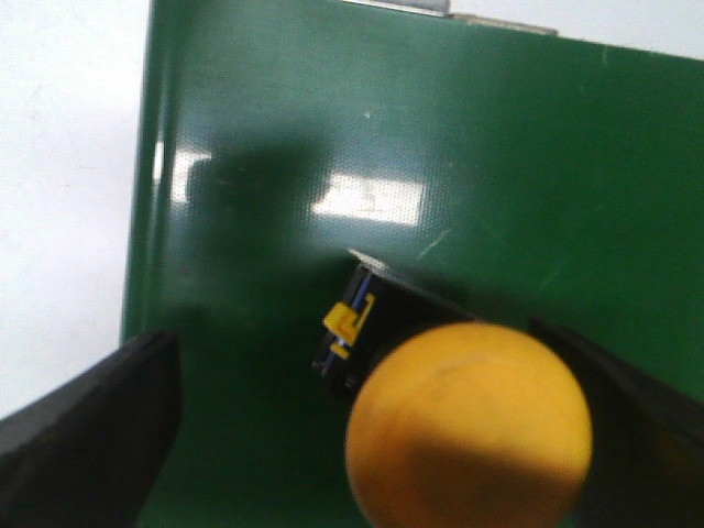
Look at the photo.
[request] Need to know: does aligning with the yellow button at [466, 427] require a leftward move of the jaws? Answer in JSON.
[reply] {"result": false}
